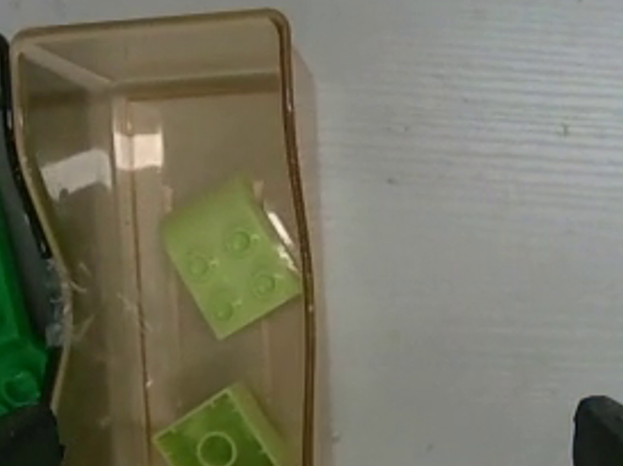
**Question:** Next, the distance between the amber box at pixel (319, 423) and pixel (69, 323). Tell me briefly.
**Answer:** The distance is about 9.1 centimetres.

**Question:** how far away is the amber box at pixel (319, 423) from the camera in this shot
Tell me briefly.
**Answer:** It's about 30.8 centimetres away.

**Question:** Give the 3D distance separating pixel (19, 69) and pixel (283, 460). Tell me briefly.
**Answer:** ~14.5 centimetres

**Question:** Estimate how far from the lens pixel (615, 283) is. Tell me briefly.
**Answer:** The depth is 29.3 centimetres.

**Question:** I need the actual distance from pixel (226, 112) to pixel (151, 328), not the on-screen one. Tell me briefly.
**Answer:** roughly 8.0 centimetres

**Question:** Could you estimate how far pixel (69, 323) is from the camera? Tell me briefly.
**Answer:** The depth is 28.1 centimetres.

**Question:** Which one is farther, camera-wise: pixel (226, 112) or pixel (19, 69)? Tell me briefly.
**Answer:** Pixel (226, 112) is the more distant one.

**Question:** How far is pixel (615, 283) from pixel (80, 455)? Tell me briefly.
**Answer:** They're about 18.4 centimetres apart.

